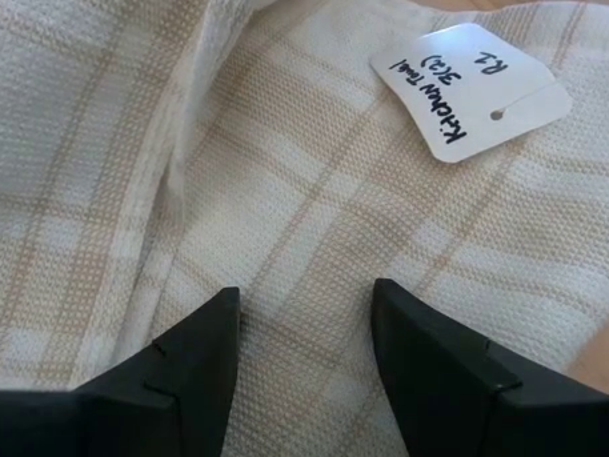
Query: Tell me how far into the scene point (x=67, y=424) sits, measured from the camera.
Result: Around 34 mm.
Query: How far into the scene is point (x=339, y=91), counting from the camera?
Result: Around 130 mm.
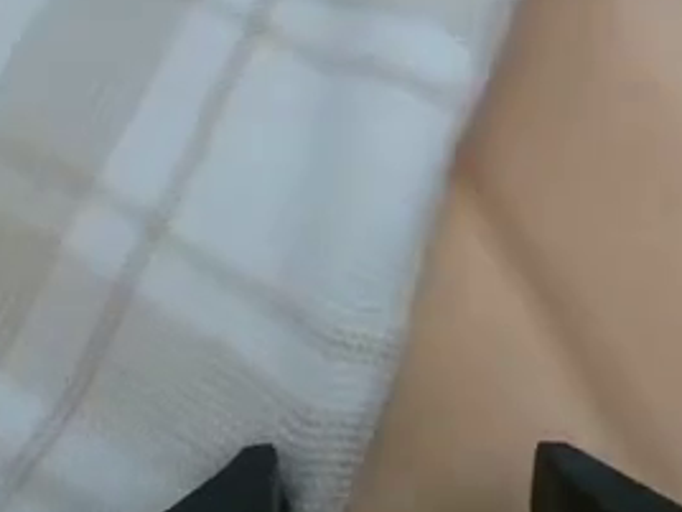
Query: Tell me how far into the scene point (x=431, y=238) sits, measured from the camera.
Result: Around 130 mm.
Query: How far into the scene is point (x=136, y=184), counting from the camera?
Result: Around 124 mm.
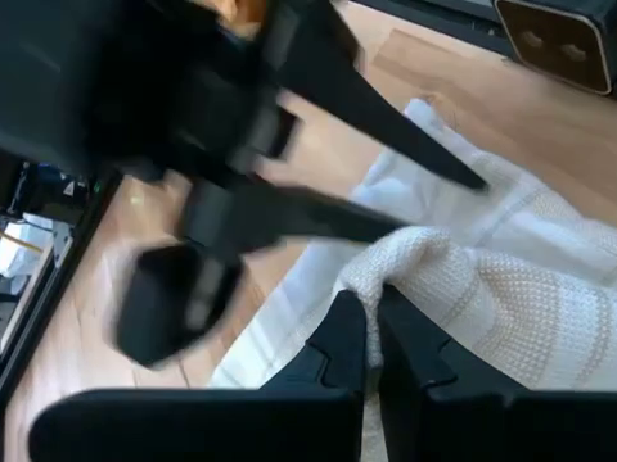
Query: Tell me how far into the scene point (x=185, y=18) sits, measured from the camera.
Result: Around 136 mm.
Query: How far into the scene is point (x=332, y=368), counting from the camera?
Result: Around 63 mm.
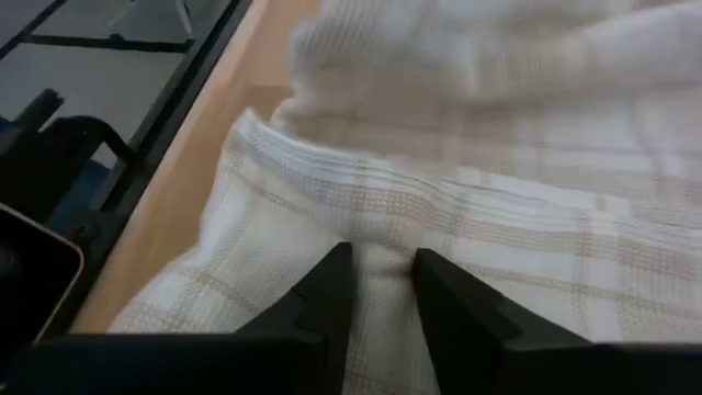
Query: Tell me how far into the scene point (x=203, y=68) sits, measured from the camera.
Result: Around 182 mm.
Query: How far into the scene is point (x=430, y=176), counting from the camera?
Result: Around 125 mm.
